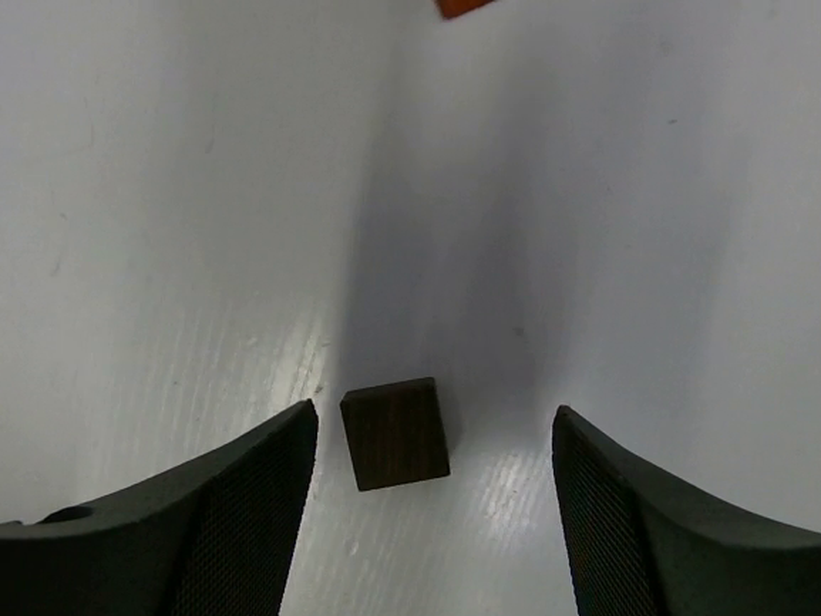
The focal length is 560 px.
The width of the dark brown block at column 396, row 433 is 30 millimetres.
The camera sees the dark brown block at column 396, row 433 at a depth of 173 millimetres.
